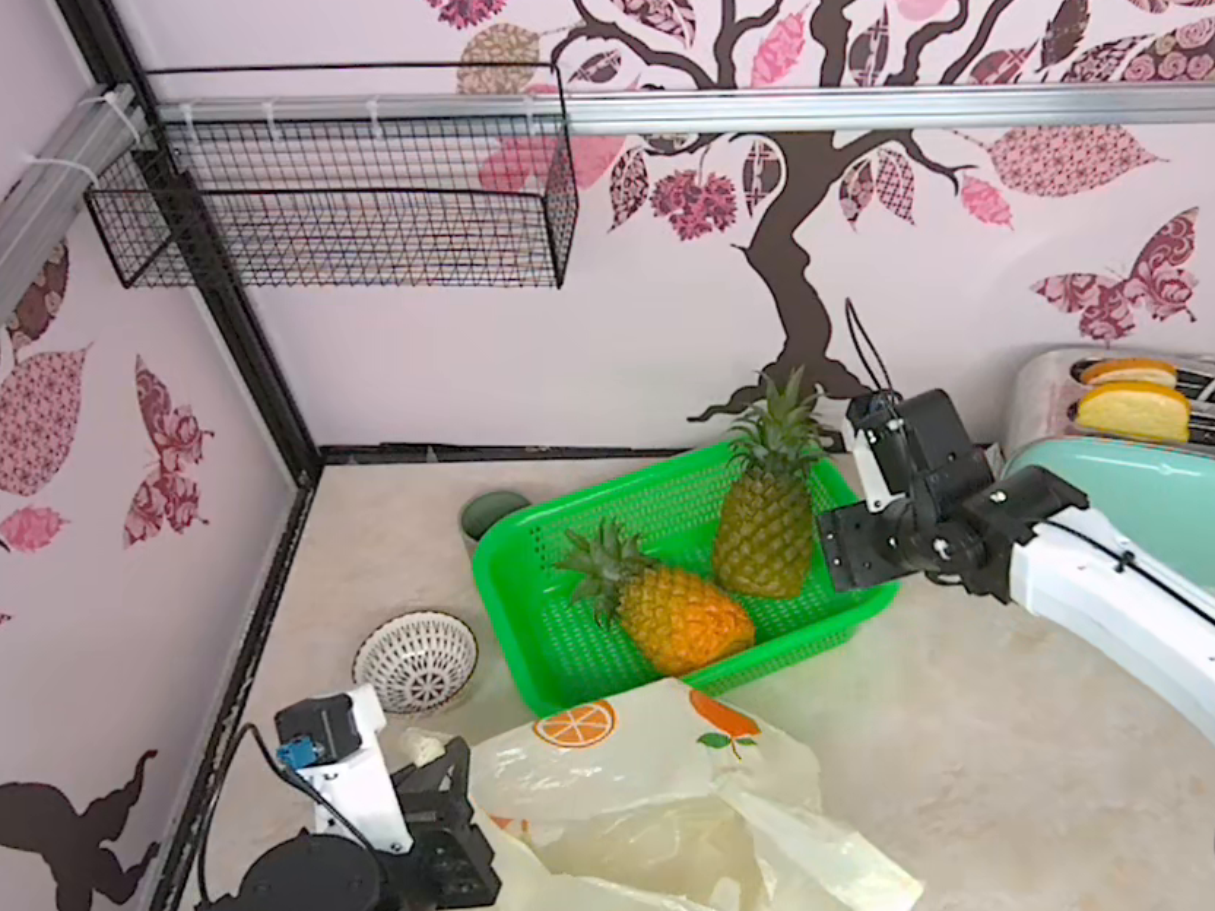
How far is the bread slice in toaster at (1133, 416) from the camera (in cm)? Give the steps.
Physical size ≈ 10.3 cm
Edge pixels: (1076, 416), (1190, 416)
Size in pixels = 1190 - 1076 = 114 px
Focal length ≈ 1060 px
Distance from the camera = focal length · physical size / size in pixels = 1060 · 10.3 / 114 = 95.8 cm
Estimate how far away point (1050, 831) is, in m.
0.94
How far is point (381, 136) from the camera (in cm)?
93.6
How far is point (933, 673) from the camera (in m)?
1.05
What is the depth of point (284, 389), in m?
1.18
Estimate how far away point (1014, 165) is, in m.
1.01
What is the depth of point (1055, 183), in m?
1.03
